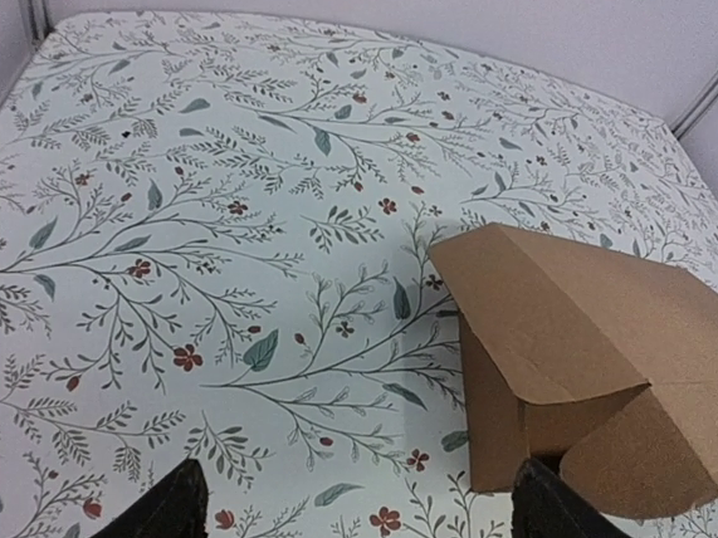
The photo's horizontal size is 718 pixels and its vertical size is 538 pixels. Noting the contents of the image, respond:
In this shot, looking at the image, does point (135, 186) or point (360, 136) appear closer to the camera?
point (135, 186)

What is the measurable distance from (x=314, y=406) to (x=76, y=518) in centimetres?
17.0

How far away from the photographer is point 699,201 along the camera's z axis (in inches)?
23.22

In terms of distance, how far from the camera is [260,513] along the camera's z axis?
22.1 cm

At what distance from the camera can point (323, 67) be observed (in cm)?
45.6

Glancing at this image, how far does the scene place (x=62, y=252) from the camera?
0.267 metres

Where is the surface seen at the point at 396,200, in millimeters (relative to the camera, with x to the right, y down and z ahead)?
(33, -61, 375)

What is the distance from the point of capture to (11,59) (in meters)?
0.359

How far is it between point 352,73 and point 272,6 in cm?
16.4

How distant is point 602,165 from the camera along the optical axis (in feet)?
1.716

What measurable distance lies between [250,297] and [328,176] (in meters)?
0.135

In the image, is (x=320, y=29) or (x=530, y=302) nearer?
(x=530, y=302)

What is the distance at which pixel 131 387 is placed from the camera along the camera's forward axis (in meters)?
0.237

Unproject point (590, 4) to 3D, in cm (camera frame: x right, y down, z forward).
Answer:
(35.7, -40.8, 50.8)

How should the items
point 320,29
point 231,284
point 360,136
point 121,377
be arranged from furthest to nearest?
point 320,29, point 360,136, point 231,284, point 121,377

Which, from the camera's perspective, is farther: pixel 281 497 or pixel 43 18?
pixel 43 18

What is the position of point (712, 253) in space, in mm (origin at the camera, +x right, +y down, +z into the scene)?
(555, -24, 516)

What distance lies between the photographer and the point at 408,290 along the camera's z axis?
329 mm

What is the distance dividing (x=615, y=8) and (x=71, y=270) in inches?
30.78

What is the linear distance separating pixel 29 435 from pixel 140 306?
118 mm

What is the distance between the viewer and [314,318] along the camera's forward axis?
0.976 feet

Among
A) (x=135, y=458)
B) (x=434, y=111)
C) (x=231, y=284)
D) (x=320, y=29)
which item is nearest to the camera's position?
(x=135, y=458)

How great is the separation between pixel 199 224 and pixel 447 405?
0.226 m
